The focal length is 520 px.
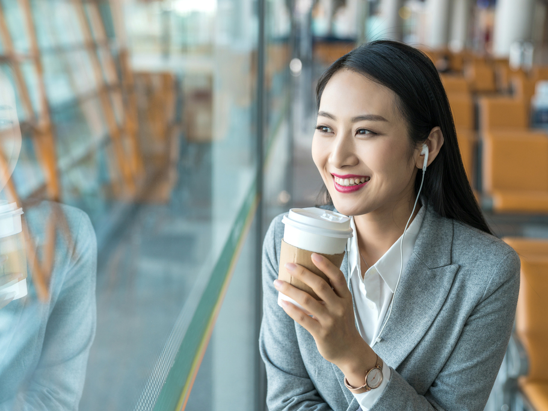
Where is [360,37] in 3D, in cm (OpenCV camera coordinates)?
(147, -285, 883)

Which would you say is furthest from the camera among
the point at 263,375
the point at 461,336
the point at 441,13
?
the point at 441,13

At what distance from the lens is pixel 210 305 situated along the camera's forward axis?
140 centimetres

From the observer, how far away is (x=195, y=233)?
7.77 feet

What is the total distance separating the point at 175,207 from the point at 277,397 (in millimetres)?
2656

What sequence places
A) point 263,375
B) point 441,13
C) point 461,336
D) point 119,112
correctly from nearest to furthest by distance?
point 461,336 < point 263,375 < point 119,112 < point 441,13

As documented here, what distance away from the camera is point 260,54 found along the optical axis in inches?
86.4

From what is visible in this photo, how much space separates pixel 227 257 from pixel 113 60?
194 inches

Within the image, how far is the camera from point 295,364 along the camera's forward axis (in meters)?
1.19

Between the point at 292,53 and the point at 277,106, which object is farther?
the point at 292,53

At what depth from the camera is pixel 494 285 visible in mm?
1084

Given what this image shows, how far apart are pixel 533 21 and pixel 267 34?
696 inches

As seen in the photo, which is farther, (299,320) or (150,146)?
(150,146)

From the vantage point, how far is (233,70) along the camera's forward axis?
7.37ft

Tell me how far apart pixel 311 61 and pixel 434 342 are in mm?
8427

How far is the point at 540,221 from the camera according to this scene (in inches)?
154

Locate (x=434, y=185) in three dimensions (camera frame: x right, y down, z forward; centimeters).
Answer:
(38, -5, 122)

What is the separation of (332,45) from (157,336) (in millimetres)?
15486

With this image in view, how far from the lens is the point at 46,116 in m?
4.99

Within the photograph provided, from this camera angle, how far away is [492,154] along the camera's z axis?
3.95 m

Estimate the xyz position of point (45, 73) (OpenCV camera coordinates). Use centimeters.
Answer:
(-231, -133, 520)

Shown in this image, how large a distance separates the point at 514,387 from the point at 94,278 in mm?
1574
